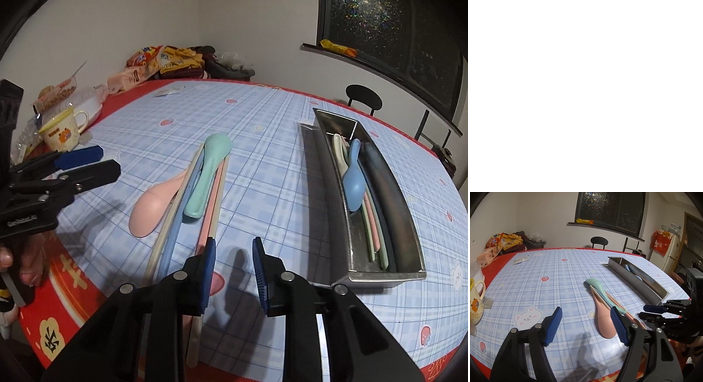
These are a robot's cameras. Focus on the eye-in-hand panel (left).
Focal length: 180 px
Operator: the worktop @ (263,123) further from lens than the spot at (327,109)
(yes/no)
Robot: no
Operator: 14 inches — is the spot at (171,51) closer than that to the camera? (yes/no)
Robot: no
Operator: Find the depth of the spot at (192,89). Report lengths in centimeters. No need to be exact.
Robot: Close to 47 centimeters.
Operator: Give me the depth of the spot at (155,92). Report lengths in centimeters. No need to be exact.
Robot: Maybe 48 centimeters.
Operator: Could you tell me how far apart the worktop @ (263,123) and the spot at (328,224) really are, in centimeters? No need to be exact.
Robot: That's roughly 22 centimeters.
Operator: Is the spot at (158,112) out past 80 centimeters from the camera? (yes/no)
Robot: no
